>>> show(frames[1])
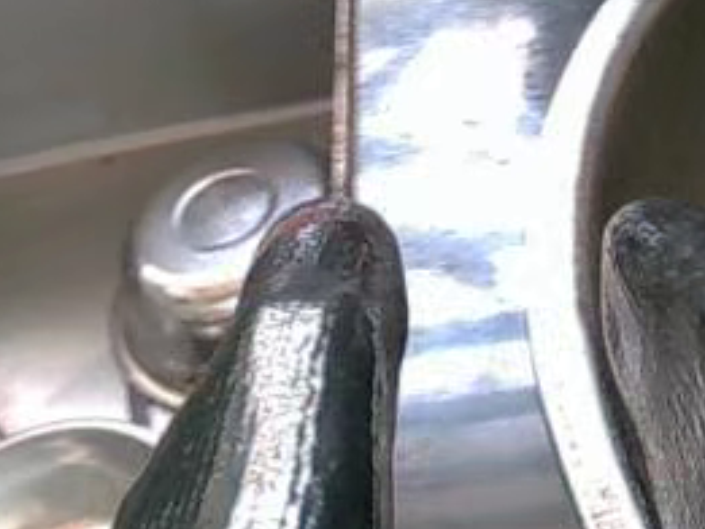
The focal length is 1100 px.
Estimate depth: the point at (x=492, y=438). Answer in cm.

14

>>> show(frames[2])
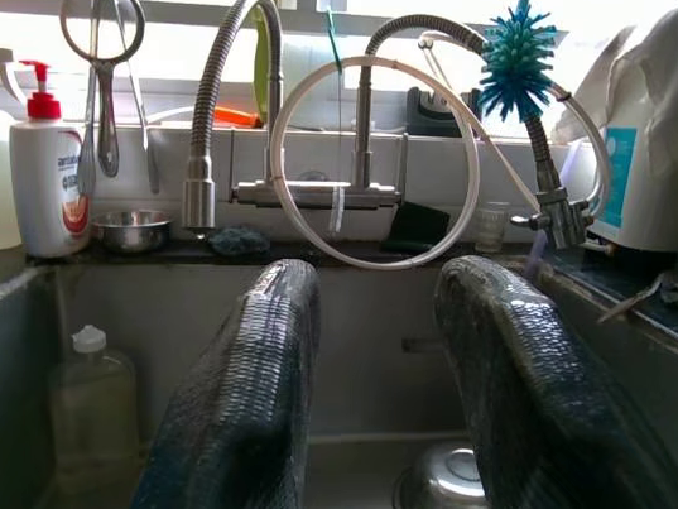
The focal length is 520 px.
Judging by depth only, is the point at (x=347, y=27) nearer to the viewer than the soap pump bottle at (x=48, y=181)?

No

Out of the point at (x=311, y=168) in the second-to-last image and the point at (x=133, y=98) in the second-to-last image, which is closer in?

point at (x=311, y=168) in the second-to-last image

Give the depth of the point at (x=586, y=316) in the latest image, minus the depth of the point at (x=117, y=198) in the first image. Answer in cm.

-9

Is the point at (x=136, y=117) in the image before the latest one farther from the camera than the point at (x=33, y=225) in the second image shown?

Yes

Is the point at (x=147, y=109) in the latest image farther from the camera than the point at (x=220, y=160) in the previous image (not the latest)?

Yes

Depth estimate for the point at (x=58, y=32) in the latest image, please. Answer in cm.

54

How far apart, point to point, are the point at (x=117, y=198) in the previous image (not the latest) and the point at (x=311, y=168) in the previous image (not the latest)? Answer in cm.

13

